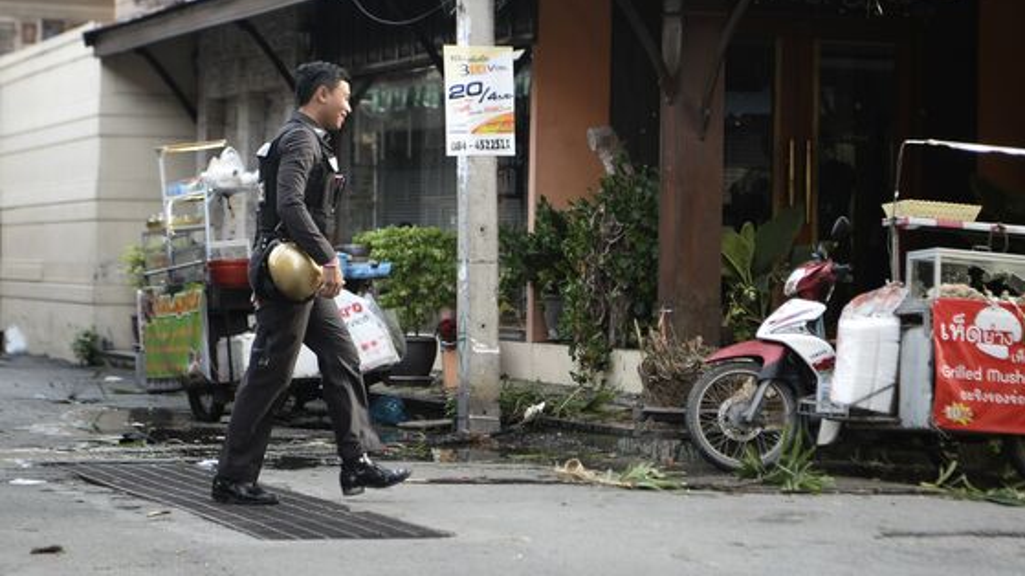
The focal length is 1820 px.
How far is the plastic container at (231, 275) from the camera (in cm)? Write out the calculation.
Opposite edges: (207, 273), (248, 273)
Real size: about 29.3 cm
Apparent size = 248 - 207 = 41 px
Depth = focal length * real size / apparent size = 1820 * 29.3 / 41 = 1300.6 cm
